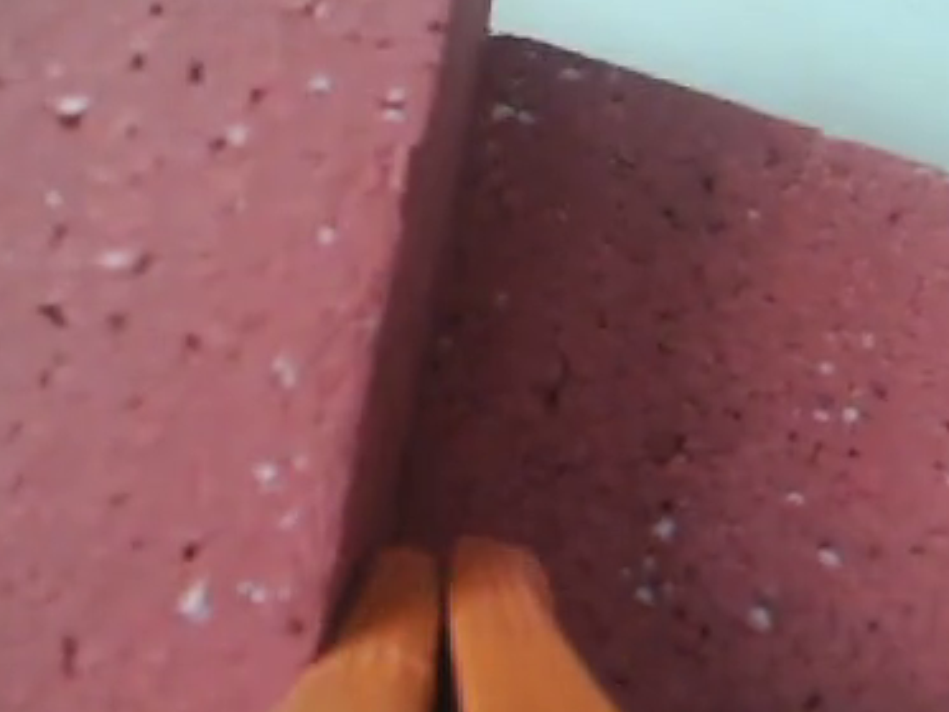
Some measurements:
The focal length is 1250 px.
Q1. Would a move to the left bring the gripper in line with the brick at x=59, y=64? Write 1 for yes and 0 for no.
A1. 1

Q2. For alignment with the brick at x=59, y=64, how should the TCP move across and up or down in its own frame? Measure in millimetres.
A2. 34 millimetres to the left; 53 millimetres up

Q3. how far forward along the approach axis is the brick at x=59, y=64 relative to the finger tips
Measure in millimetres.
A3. approx. 10 millimetres

